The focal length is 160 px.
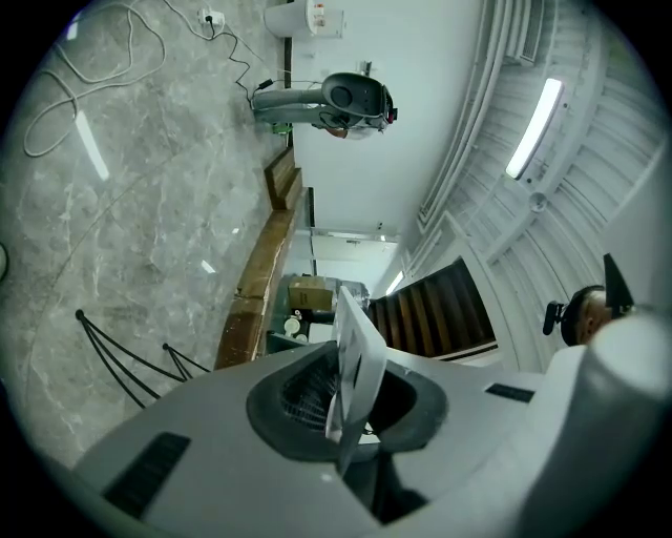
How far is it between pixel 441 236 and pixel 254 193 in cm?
292.3

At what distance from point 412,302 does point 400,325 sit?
1.604 ft

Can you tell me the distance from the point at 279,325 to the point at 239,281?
572 mm

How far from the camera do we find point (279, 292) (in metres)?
1.50

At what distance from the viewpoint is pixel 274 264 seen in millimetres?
1374

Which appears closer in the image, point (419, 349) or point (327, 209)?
point (419, 349)

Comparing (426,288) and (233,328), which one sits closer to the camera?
(233,328)

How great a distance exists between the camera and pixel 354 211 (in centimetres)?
307.6

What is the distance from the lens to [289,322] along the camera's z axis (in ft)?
4.09

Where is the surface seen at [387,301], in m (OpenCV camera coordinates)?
(0.979, 0.686, 3.062)

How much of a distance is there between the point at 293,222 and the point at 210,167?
1.12 metres

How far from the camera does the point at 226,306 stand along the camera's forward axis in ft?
3.41

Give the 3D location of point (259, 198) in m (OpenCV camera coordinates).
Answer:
(-0.823, -0.716, 1.479)

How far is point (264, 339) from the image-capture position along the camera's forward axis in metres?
1.07

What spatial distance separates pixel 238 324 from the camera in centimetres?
102.7

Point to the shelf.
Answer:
[355,358]

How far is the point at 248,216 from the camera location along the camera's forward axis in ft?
4.26

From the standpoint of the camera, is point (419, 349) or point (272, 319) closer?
point (272, 319)
